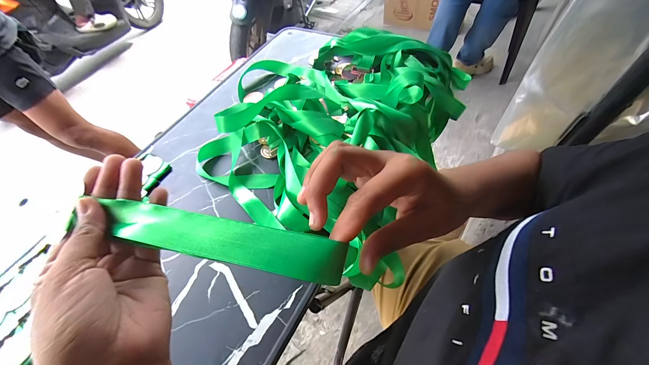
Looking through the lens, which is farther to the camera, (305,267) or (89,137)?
(89,137)

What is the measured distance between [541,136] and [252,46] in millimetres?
1741

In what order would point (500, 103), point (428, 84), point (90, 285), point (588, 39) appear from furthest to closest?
point (500, 103)
point (588, 39)
point (428, 84)
point (90, 285)

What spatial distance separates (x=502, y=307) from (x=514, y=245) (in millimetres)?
49

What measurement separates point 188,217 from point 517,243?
9.64 inches

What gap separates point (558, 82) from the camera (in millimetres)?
595

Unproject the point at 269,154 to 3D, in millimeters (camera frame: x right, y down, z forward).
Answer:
(-87, -44, 445)

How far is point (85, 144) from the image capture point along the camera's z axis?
1.038m

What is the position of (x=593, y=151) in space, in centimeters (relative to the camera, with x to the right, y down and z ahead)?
(25.1, -2.9, 26.0)

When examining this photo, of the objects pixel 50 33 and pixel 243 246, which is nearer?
pixel 243 246

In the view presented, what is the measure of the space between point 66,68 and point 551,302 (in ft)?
8.974

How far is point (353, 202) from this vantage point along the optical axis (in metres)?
0.170

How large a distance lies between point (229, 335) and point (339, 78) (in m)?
0.462

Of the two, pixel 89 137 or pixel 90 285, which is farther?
pixel 89 137

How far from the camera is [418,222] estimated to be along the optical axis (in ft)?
0.626

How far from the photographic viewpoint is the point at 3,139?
161.9 cm

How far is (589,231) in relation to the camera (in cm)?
18.4

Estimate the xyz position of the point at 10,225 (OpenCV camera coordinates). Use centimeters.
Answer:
(-160.1, 21.8, 141.6)

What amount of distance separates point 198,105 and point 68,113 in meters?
0.799

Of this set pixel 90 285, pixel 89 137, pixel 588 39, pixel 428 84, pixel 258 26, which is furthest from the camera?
pixel 258 26

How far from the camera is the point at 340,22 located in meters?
2.291

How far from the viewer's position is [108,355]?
142mm

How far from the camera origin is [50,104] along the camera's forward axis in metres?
0.941
